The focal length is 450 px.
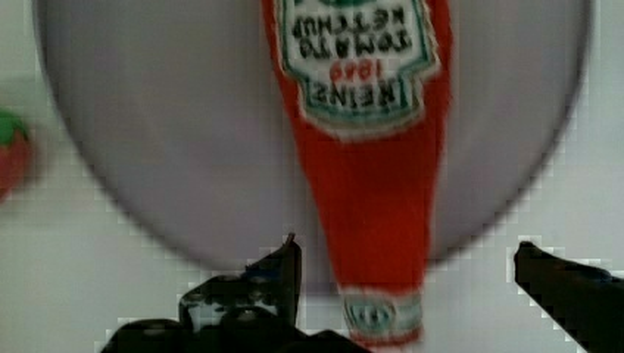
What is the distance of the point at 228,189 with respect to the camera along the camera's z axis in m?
0.205

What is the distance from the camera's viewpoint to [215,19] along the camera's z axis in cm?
20.2

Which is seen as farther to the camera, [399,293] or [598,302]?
[399,293]

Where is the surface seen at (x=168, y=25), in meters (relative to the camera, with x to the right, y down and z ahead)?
(-0.066, -0.064, 0.201)

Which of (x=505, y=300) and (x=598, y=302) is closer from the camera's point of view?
(x=598, y=302)

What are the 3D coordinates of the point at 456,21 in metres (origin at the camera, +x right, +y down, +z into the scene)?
(0.061, -0.067, 0.202)

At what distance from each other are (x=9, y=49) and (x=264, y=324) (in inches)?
7.47

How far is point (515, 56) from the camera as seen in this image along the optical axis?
20.2 cm

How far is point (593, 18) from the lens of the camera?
20.3 centimetres

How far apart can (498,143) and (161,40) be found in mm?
158

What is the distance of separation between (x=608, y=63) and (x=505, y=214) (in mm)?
81

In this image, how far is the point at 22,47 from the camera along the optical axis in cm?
20.6

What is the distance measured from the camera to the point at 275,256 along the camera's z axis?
0.139 meters

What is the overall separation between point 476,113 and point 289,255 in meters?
0.115

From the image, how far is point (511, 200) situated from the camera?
21.0 cm

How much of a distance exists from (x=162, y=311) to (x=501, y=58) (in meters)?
0.188

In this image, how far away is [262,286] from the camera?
11.9 cm

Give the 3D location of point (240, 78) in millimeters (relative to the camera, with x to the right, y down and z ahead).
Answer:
(-35, -42, 204)

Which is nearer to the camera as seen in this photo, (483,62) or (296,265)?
(296,265)

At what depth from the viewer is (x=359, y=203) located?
0.182m

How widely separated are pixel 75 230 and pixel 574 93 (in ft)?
0.759
